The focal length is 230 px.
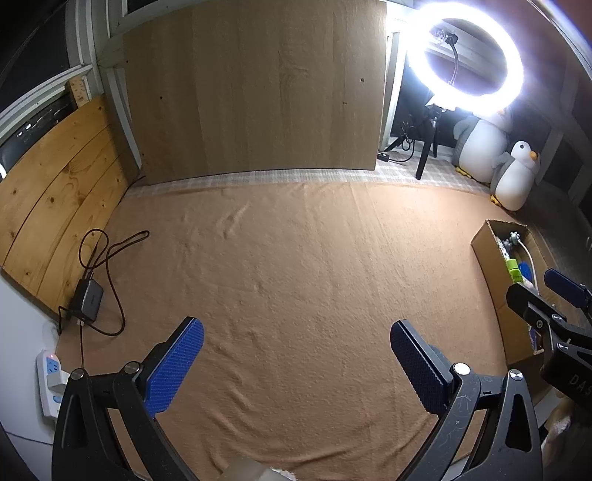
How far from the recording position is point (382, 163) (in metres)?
0.499

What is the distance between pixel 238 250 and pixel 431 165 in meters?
0.546

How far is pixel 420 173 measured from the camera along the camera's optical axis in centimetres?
45.8

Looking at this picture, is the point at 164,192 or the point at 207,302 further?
the point at 164,192

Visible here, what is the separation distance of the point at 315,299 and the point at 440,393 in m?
0.239

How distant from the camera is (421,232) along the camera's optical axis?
36.4 centimetres

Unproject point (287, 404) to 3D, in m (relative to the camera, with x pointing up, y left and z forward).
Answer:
(-0.169, 0.010, 0.214)

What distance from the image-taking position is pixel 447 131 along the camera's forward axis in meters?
0.499

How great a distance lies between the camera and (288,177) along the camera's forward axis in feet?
1.492

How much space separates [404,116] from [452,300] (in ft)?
1.505

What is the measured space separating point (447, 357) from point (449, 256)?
178 millimetres

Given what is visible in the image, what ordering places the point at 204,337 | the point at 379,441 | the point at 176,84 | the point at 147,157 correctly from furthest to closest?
1. the point at 147,157
2. the point at 176,84
3. the point at 204,337
4. the point at 379,441

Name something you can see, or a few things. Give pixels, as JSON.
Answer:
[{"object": "power strip", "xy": [49, 380]}]

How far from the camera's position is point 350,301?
0.290 m

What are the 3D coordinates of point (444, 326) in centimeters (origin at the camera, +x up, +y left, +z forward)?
(-10.3, -20.8, 26.1)

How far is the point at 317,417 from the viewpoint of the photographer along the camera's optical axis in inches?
8.05

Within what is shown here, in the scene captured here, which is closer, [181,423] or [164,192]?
[181,423]

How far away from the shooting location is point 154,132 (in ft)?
1.233
